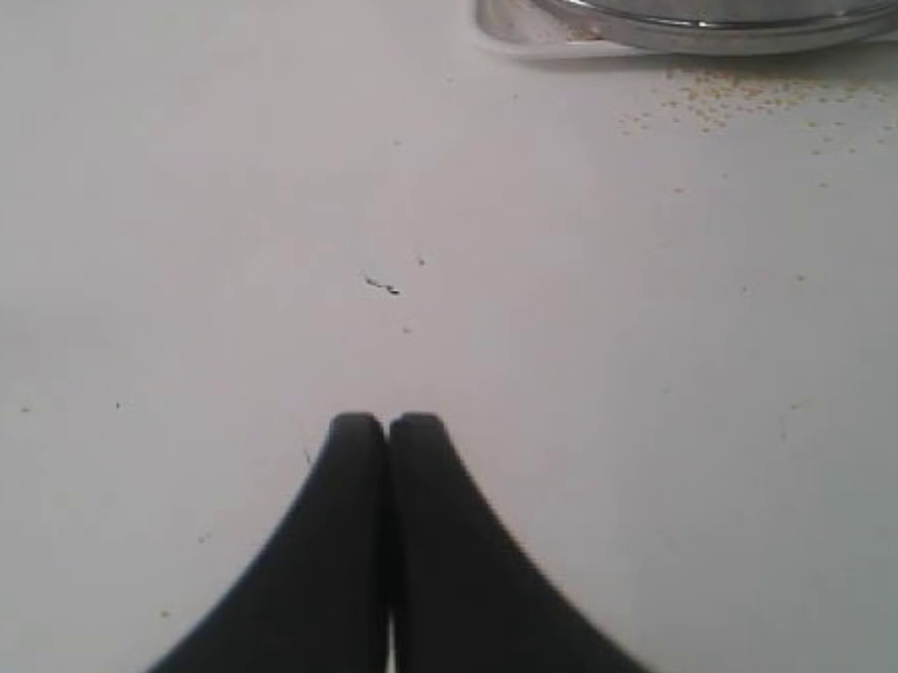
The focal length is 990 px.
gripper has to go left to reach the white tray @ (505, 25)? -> no
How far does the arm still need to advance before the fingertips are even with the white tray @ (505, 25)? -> around 33.7 cm
